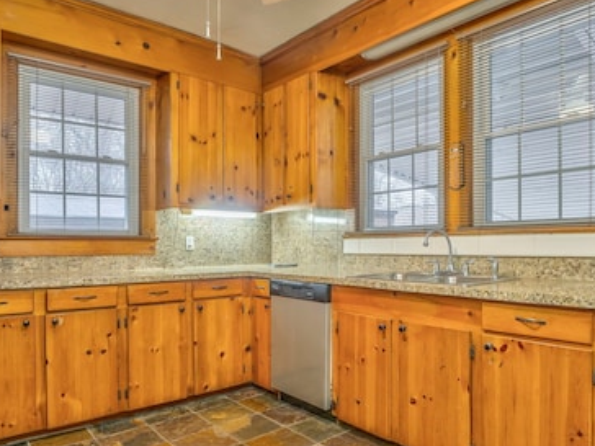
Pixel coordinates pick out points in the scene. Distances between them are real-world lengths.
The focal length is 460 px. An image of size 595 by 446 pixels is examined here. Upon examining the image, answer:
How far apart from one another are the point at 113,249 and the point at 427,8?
9.22 ft

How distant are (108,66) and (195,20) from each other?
75 centimetres

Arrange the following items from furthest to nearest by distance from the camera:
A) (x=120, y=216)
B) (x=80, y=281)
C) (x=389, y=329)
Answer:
(x=120, y=216), (x=80, y=281), (x=389, y=329)

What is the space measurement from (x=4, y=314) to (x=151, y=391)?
3.25 feet

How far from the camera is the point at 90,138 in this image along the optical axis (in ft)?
12.3

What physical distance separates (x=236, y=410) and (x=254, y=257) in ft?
5.33

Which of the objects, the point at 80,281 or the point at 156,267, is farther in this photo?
the point at 156,267

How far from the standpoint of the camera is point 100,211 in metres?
3.74

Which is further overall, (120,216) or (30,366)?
(120,216)

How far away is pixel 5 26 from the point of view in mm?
3175

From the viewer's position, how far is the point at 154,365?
3186mm

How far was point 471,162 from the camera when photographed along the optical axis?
290 centimetres

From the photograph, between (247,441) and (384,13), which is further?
(384,13)

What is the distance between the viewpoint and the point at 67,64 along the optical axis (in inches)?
142

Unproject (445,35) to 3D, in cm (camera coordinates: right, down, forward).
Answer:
(98, -123, 302)

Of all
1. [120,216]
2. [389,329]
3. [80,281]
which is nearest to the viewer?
[389,329]

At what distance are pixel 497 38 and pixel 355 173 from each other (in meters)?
1.44

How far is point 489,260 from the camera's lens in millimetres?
2676

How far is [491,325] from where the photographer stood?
1976mm

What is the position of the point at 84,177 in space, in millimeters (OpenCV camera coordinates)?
(-1579, -332, 3688)

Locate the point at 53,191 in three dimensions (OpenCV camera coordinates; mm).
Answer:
(-1735, -212, 3548)

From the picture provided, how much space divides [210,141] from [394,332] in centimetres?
234

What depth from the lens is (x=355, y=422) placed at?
2.68 metres
